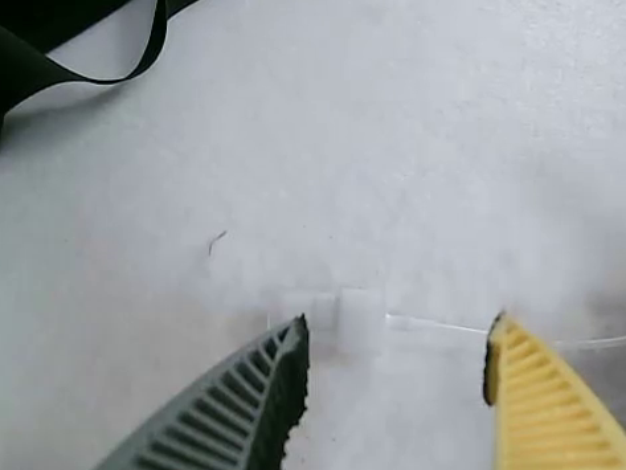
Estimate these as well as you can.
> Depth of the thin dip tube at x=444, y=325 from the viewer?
About 22.3cm.
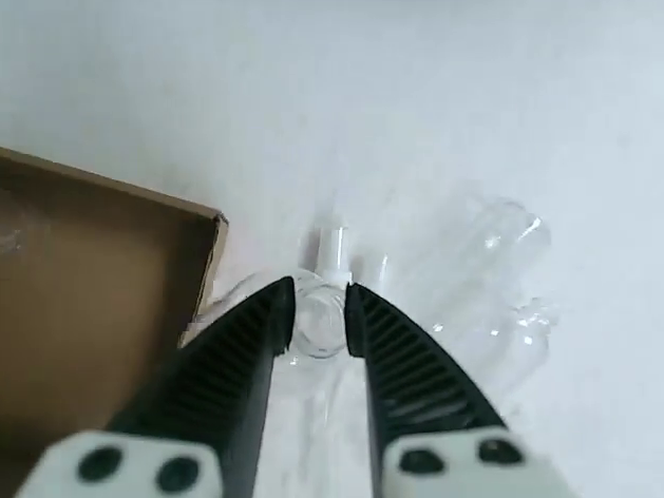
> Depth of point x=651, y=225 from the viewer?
About 30.1cm.
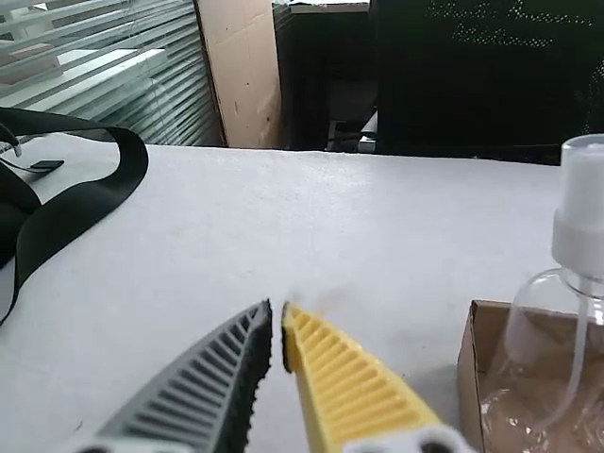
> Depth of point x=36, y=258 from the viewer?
About 27.7cm.
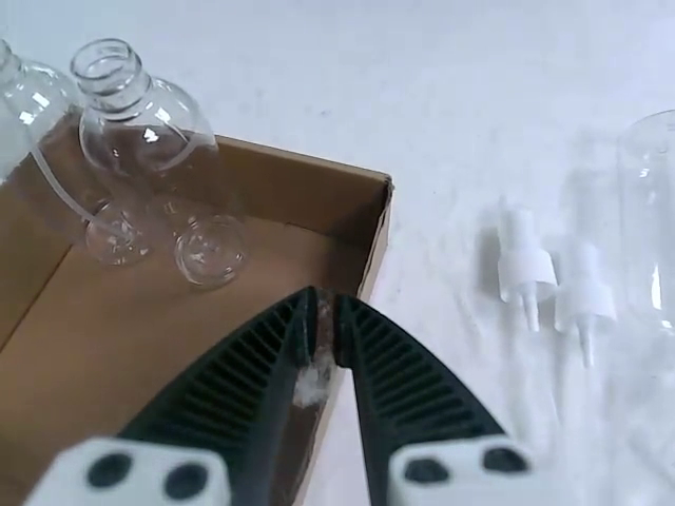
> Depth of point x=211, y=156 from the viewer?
About 18.0cm.
